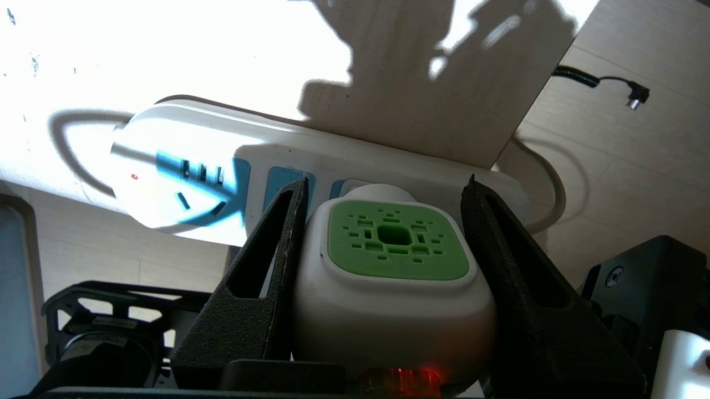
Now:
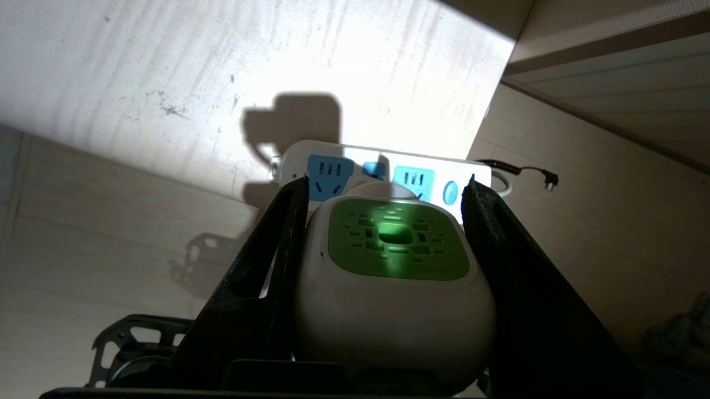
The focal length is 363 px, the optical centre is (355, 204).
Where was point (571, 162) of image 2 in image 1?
[674, 70]
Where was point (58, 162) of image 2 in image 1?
hidden
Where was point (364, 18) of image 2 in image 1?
out of view
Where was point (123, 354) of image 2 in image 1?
[70, 327]
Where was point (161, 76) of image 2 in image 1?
out of view
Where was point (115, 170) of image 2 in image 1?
hidden
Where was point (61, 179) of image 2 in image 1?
hidden
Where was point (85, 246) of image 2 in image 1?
hidden
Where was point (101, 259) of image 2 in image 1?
hidden
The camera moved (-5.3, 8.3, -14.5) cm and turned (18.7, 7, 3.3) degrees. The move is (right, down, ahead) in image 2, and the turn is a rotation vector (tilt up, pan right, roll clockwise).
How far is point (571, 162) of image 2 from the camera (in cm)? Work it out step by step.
Same point in image 1: (674, 70)
Lens distortion: small
Without the rotation = (674, 70) rotated by (-18.7, -7, -3.3) degrees = (582, 186)
Disparity in y = 186 - 162 = 24 px
Pixels from centre = 186 - 204 = -18 px
Depth = (focal length · move down - pixels from centre · move ahead) / disparity = (363 · 8.3 - (-18) · (-14.5)) / 24 = (3012.9 - 261) / 24 = 2751.9 / 24 = 114.7 cm
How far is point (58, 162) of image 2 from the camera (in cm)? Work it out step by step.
Same point in image 1: hidden, so can't triangulate
Estimated depth ≈ 94.7 cm
